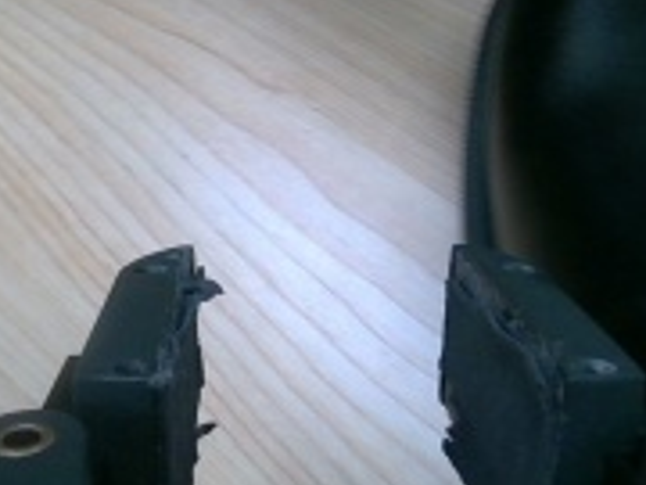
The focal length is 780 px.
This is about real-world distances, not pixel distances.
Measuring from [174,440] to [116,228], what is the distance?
157 mm

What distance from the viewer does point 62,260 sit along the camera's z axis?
0.724ft

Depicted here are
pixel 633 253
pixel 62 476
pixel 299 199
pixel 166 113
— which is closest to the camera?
pixel 62 476

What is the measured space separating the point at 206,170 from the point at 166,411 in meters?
0.161

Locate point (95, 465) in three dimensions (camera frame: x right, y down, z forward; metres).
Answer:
(-0.022, 0.021, 0.071)

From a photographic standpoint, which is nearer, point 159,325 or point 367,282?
point 159,325

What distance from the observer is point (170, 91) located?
0.798ft

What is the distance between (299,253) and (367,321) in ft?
0.089

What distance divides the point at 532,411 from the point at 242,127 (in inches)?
6.66

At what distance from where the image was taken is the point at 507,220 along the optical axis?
0.164 m

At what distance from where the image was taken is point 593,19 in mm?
168

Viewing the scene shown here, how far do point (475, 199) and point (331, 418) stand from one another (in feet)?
0.217

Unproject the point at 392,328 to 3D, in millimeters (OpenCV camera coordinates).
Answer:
(17, 21, 195)

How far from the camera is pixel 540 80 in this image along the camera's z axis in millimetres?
166

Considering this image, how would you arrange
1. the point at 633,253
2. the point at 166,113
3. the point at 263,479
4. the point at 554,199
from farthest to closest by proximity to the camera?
the point at 166,113
the point at 263,479
the point at 554,199
the point at 633,253

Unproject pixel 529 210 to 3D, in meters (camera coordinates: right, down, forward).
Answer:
(0.039, -0.006, 0.152)

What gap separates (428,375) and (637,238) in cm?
8.2

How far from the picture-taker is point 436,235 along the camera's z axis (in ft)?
0.675

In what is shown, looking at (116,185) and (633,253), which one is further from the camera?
(116,185)

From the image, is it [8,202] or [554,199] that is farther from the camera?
[8,202]

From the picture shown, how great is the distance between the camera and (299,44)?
0.243 meters

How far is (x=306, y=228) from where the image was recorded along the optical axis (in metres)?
0.212

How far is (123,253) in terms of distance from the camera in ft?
0.716
